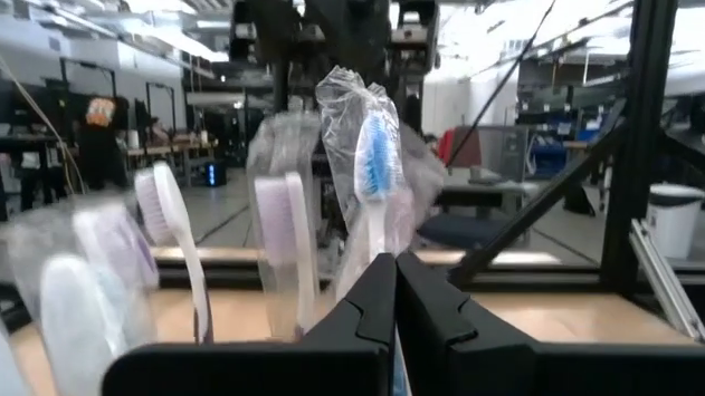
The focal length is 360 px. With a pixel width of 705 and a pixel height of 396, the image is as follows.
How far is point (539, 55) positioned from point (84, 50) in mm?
5749

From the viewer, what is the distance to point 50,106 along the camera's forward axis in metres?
3.652

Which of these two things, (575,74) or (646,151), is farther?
(575,74)

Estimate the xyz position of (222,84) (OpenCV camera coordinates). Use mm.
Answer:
(-1824, -1604, 5105)

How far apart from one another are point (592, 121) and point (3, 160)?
22.710ft

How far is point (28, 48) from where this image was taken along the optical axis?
13.451ft

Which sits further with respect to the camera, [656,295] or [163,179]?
[656,295]

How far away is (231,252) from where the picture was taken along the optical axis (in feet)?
2.002

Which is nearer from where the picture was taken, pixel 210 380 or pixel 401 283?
pixel 210 380

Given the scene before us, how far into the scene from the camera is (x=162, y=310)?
421 millimetres

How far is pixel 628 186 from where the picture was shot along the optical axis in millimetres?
464

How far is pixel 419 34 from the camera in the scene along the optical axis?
28.2 cm

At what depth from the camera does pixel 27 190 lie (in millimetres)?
3773

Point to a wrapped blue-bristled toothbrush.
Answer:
(375, 165)

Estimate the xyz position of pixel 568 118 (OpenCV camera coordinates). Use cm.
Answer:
(298.6, -109.9, 494.0)

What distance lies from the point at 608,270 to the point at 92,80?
18.065 ft

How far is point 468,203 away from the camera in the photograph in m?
1.044

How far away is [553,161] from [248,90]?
4545mm
